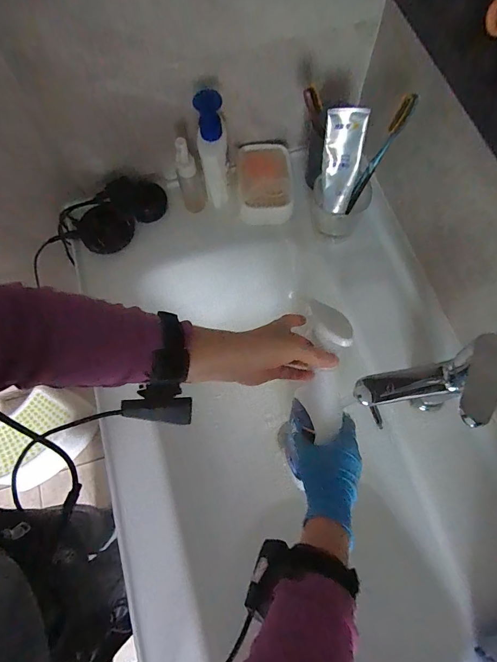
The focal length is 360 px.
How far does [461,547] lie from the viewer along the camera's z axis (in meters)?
0.439

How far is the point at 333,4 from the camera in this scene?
1.585 ft

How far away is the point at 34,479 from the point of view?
1.156m

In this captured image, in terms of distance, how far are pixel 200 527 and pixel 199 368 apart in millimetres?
363

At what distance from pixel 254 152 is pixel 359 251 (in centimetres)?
24.2

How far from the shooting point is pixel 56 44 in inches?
16.37

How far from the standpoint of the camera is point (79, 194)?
61.1 cm

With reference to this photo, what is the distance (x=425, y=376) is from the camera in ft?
1.318

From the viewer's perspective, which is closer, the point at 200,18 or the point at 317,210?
the point at 200,18

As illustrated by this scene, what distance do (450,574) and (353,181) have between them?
0.535m

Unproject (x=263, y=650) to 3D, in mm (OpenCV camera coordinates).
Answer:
(11, 246, 261)

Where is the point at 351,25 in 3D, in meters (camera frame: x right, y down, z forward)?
(0.137, -0.404, 0.508)

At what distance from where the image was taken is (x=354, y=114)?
481mm

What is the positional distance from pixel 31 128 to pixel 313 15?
1.330ft

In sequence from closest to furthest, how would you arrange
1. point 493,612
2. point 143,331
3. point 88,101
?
point 143,331
point 493,612
point 88,101

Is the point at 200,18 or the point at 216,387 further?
the point at 216,387

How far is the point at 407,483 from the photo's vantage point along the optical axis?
19.75 inches

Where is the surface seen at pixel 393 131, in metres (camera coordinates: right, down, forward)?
(0.179, -0.245, 0.465)

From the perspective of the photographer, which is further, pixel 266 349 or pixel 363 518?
pixel 363 518

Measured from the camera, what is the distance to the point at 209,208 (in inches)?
24.11

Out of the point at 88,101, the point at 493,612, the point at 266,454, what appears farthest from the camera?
the point at 266,454

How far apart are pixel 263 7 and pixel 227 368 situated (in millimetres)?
442

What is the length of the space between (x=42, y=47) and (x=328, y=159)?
0.360m
